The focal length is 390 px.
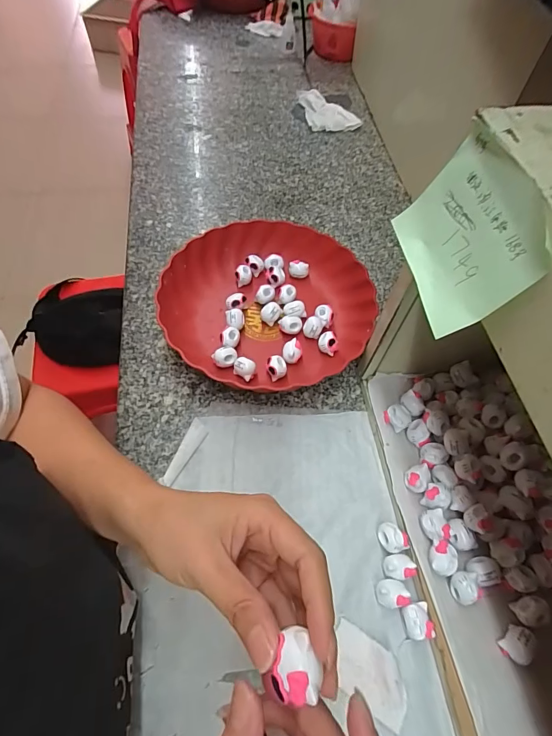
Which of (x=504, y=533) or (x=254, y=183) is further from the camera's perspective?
(x=254, y=183)

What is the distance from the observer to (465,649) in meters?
0.30

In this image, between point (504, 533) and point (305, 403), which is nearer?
point (504, 533)

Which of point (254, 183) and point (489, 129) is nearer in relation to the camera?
point (489, 129)

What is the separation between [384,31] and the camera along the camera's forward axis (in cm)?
82.2

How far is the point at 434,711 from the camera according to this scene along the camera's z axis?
294 mm

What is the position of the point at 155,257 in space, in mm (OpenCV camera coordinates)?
(-165, -152, 533)

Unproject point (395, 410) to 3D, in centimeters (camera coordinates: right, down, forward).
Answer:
(11.8, 4.2, 38.4)

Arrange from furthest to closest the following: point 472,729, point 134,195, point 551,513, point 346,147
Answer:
point 346,147
point 134,195
point 551,513
point 472,729

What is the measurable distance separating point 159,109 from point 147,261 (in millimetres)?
429

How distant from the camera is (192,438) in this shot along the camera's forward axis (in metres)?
0.39

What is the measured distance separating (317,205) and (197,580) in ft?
1.84

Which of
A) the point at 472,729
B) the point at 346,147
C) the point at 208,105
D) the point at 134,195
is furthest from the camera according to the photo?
the point at 208,105

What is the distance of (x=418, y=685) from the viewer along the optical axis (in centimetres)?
29.9

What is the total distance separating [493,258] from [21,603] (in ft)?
0.92

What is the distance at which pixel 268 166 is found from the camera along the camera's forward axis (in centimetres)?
65.8

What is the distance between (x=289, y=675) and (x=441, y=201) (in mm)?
250

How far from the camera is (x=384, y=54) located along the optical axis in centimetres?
85.7

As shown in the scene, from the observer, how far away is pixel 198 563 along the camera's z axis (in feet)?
0.60

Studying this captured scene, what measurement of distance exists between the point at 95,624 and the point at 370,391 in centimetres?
30.4

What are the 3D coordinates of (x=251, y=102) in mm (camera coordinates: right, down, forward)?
(-50, -532, 776)

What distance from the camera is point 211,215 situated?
59.0cm

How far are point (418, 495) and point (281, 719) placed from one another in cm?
21.9
